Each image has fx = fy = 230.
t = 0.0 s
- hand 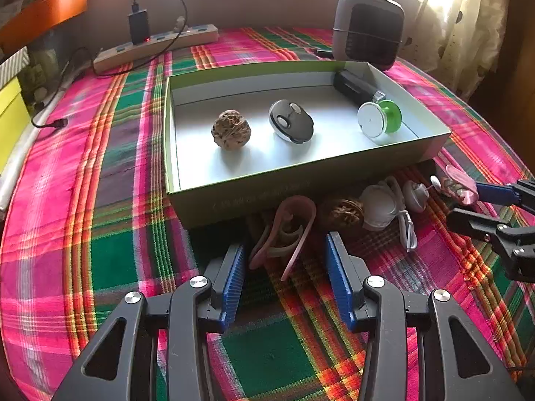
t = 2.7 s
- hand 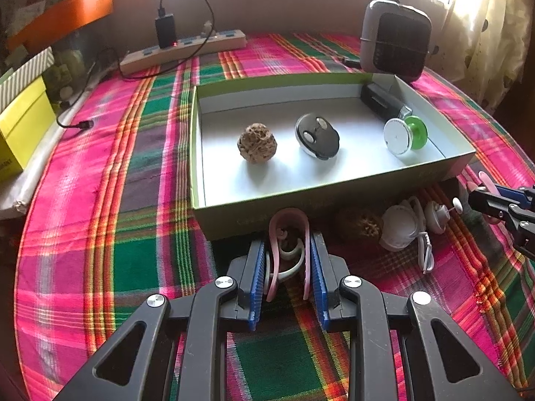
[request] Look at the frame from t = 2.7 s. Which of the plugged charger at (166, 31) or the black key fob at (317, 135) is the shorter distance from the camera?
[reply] black key fob
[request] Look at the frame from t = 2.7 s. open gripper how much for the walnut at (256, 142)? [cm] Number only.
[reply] 2.7
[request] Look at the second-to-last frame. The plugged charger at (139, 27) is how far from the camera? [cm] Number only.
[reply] 28.1
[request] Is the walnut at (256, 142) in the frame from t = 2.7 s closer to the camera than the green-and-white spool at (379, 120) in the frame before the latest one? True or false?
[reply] True.
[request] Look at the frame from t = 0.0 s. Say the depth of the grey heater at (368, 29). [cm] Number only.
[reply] 27.6
